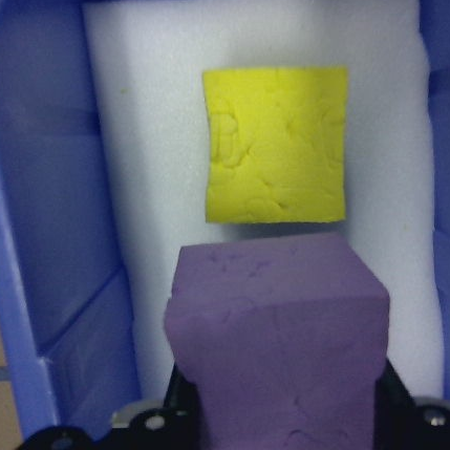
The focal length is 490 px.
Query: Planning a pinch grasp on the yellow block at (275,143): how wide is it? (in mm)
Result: approximately 55 mm
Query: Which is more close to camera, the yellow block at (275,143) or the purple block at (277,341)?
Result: the purple block
